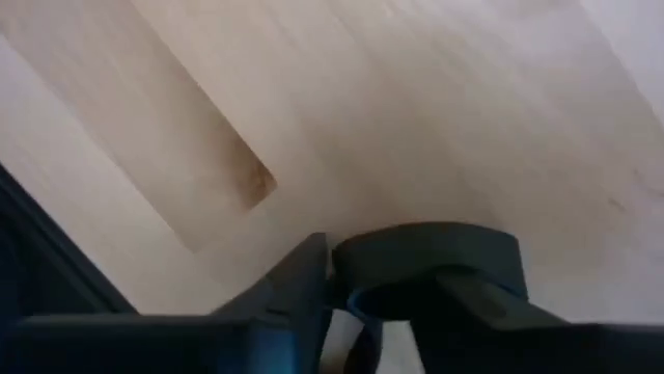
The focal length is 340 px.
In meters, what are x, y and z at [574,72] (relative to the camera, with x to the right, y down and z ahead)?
(0.060, -0.029, 0.083)

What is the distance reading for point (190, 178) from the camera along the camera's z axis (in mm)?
116

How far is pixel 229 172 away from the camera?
112 millimetres

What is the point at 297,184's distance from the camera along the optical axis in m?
0.108

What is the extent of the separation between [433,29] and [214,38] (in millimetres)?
63

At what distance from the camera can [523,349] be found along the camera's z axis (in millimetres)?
48

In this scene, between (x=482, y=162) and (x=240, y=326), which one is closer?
(x=240, y=326)

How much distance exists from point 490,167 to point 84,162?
140mm

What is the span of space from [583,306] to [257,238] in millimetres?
105

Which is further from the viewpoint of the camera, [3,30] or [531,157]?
[3,30]

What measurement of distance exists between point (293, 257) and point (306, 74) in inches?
2.05

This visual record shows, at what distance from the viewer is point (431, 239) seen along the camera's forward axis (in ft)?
0.309

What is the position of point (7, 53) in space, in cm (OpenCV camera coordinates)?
(-11.4, -4.7, 11.7)

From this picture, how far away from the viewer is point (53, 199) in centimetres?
13.2

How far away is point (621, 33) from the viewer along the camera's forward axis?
0.259 feet

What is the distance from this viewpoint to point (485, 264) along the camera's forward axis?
89mm

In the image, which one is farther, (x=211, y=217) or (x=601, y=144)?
(x=211, y=217)

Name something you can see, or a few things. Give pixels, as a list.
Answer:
- black band [431, 255]
